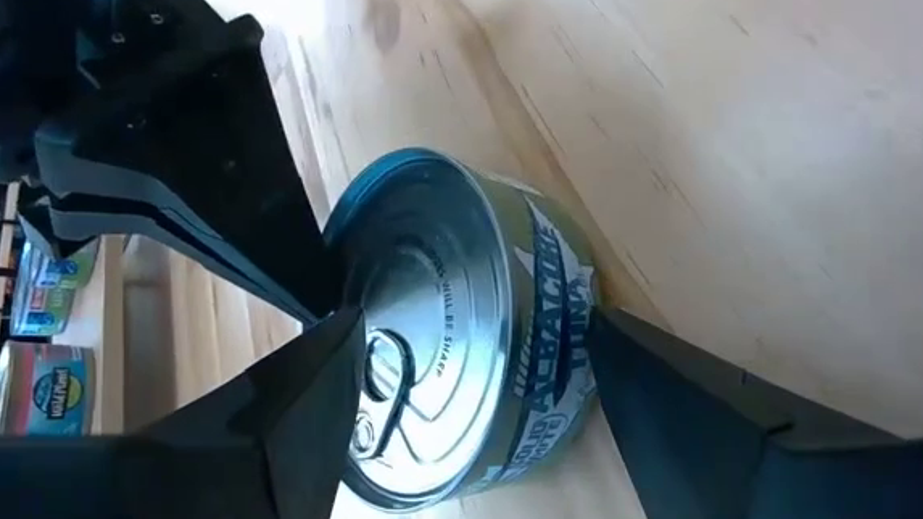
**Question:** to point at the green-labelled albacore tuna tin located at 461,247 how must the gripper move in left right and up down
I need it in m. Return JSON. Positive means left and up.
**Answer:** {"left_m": 0.004, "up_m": 0.016}

